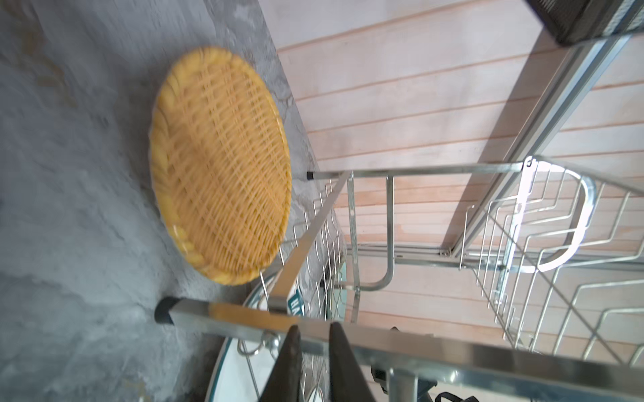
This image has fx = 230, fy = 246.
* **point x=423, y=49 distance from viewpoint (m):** 0.312
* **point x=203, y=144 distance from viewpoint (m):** 0.166
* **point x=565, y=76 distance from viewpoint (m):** 0.287
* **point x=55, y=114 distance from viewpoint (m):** 0.099
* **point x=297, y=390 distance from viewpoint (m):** 0.076
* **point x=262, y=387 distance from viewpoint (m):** 0.245
